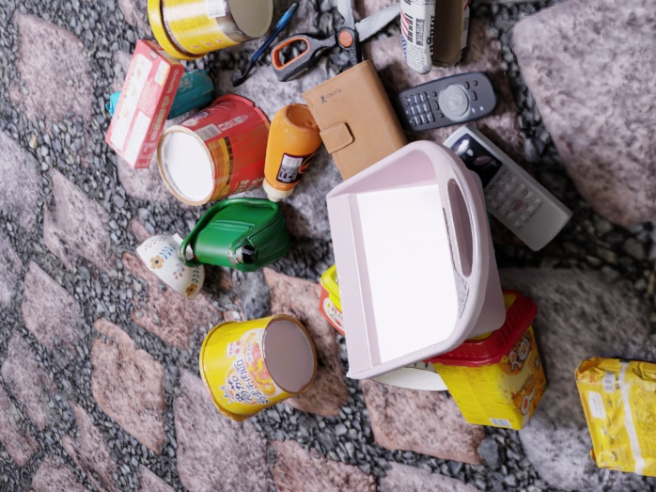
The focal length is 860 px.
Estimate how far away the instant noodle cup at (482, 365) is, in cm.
94.8
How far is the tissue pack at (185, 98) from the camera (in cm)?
118.7
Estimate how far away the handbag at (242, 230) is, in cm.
115.0
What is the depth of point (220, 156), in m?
1.083
